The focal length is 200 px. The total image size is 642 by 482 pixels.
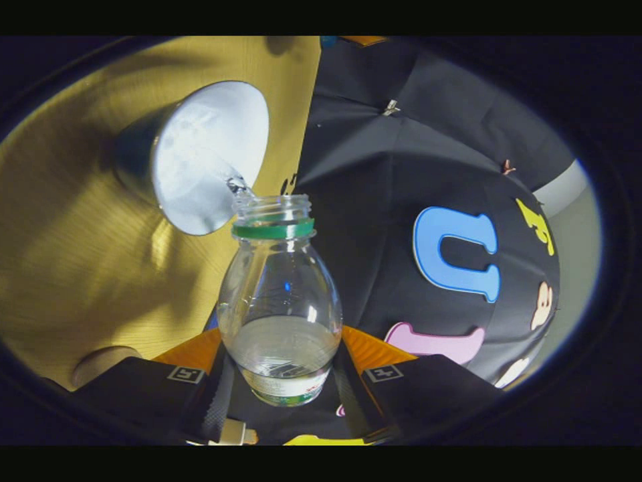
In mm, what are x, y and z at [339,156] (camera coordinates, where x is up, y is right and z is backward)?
(283, 66, -552)

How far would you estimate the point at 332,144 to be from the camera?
55.6 cm

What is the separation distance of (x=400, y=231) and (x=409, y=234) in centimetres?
2.4

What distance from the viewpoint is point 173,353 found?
70mm

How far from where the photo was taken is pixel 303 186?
0.580 meters

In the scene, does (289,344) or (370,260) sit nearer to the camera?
(289,344)

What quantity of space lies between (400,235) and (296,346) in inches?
16.89

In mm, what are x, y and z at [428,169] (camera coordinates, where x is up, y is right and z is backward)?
(241, 331, -487)

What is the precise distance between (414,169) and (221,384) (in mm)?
631

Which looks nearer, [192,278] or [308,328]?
[308,328]

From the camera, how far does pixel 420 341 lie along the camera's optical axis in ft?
1.033

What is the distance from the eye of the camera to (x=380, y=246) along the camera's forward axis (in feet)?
1.466

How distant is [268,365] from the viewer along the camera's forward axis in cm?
8.1

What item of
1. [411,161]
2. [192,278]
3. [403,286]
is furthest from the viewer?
[411,161]

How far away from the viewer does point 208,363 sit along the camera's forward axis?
0.230ft

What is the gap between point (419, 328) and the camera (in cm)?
33.2

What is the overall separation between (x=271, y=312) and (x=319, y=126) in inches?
26.51

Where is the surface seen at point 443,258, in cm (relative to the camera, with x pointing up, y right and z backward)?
(-3.7, 28.9, -39.6)

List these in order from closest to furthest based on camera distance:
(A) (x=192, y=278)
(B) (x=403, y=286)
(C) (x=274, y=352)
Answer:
(C) (x=274, y=352) → (A) (x=192, y=278) → (B) (x=403, y=286)

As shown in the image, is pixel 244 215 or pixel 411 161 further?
pixel 411 161

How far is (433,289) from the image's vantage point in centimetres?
37.1

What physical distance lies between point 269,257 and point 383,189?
51.0 centimetres

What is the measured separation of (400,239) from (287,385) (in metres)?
0.429
